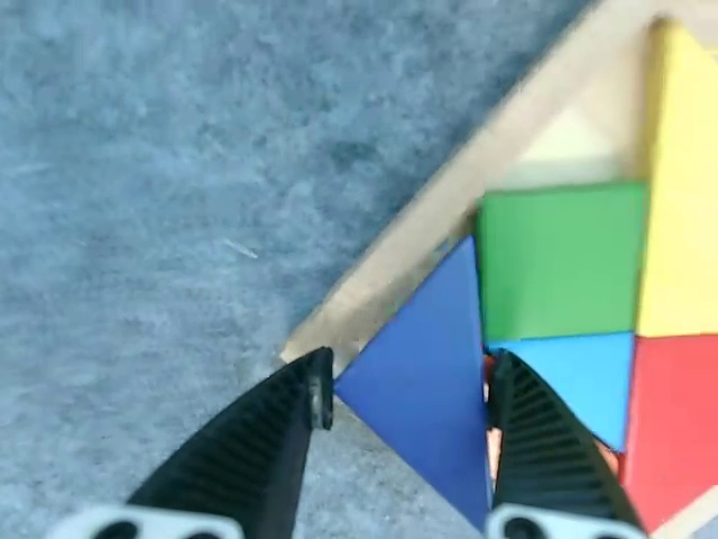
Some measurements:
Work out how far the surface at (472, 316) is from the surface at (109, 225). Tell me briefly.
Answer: It's about 8.9 centimetres.
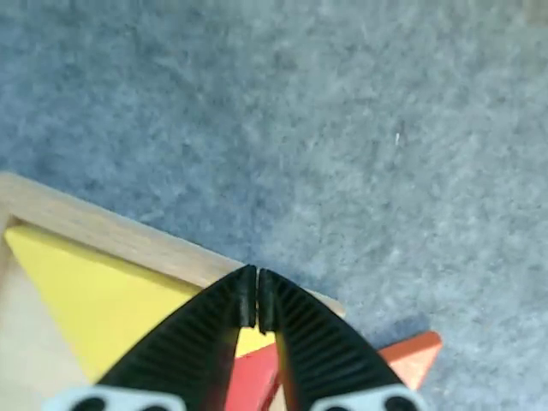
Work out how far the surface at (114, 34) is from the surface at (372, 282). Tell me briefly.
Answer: It's about 11.6 centimetres.
